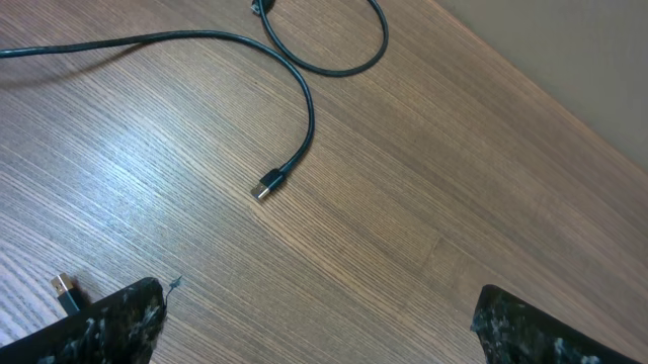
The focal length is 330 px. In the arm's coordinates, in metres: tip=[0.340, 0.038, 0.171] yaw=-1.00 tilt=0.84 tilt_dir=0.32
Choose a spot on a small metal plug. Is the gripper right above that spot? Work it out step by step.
Small metal plug: at (262, 189)
Spot straight below the gripper: (259, 301)
Error right in the image ≈ -0.005 m
Error up in the image ≈ 0.092 m
Image right, in the arm's axes = (cos(yaw), sin(yaw)) = (cos(-1.00), sin(-1.00)) = (0.540, -0.841)
Image up, in the arm's axes = (-sin(yaw), cos(yaw)) = (0.841, 0.540)
Move = error right × image right + error up × image up = -0.005 × (0.540, -0.841) + 0.092 × (0.841, 0.540) = (0.075, 0.054) m
Target = tip + move = (0.340, 0.038) + (0.075, 0.054) = (0.415, 0.092) m
Distance to move = √(0.075² + 0.054²) = 0.092 m
Lined up (within 0.02 m)? 0.092 ≥ 0.02, so no
